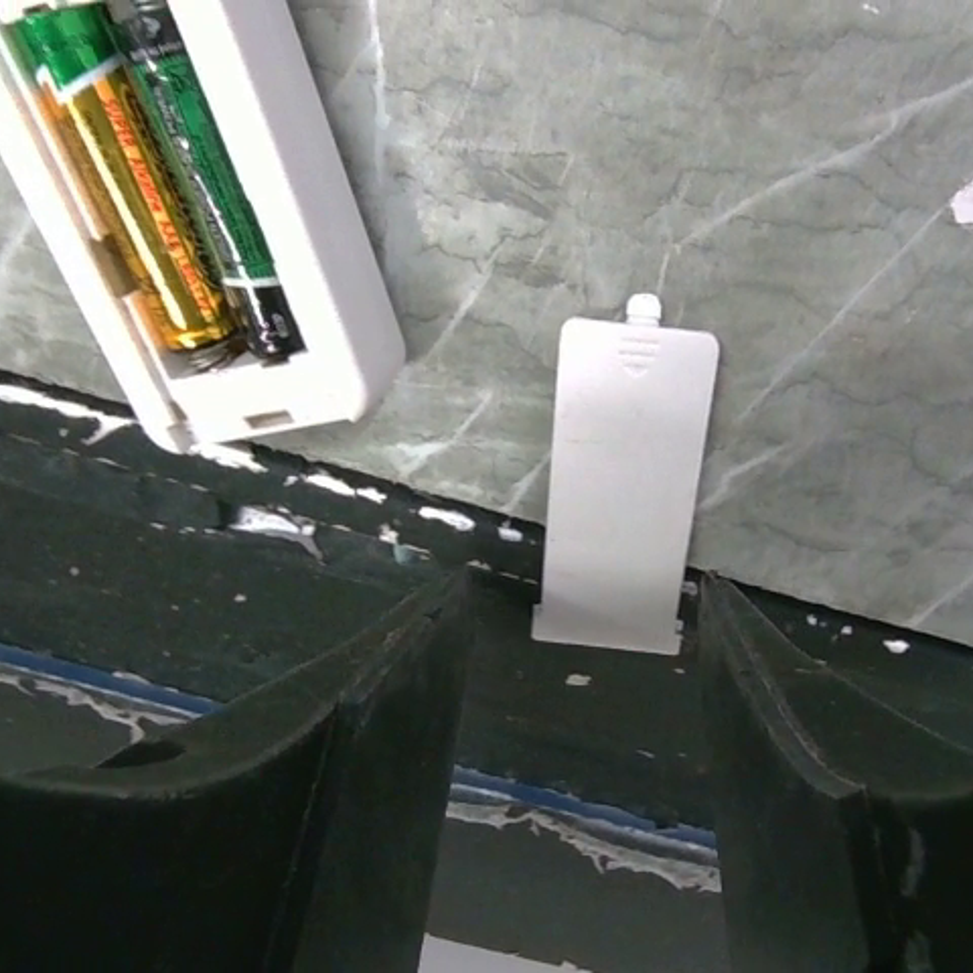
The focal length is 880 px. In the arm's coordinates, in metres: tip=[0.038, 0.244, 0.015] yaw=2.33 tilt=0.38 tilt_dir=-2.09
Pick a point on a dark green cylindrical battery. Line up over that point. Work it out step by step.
Dark green cylindrical battery: at (161, 69)
Where the gripper would land: (587, 571)
Gap right in the picture ≈ -0.047 m
Gap up in the picture ≈ 0.082 m
Picture right, in the arm's axes = (cos(yaw), sin(yaw)) = (cos(2.33), sin(2.33)) = (-0.688, 0.725)
Picture up, in the arm's axes = (-sin(yaw), cos(yaw)) = (-0.725, -0.688)
Move = gap right × picture right + gap up × picture up = -0.047 × (-0.688, 0.725) + 0.082 × (-0.725, -0.688) = (-0.027, -0.090) m
Target = tip + move = (0.038, 0.244) + (-0.027, -0.090) = (0.011, 0.154) m
Distance to move = √((-0.027)² + (-0.090)²) = 0.094 m
Lined up before moving (within 0.02 m)? 0.094 ≥ 0.02, so no
